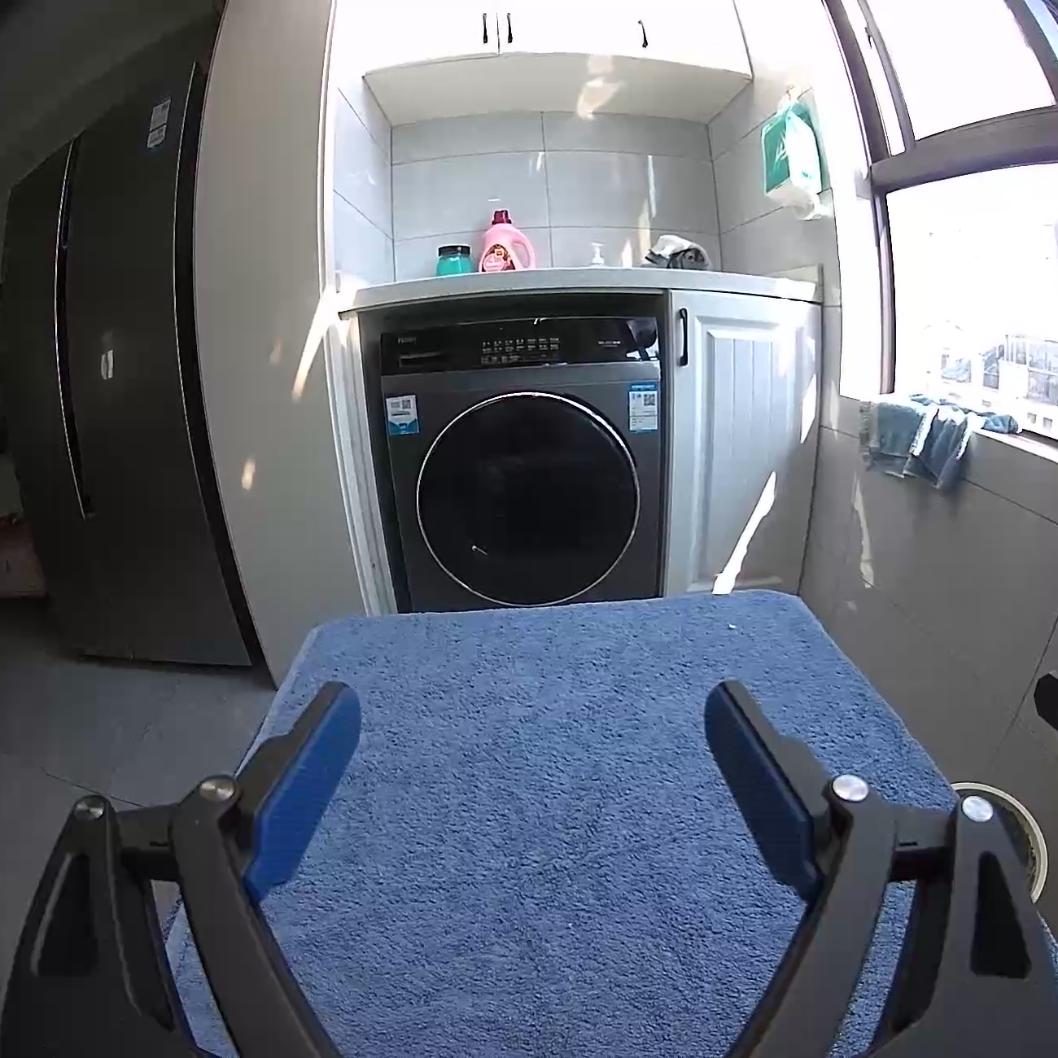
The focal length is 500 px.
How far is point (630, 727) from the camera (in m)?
0.399
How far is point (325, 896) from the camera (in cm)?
24.6
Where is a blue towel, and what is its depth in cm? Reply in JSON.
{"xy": [533, 865], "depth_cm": 27.8}
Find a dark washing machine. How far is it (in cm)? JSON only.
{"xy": [524, 431], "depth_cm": 100.9}
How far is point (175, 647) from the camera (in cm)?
119.8
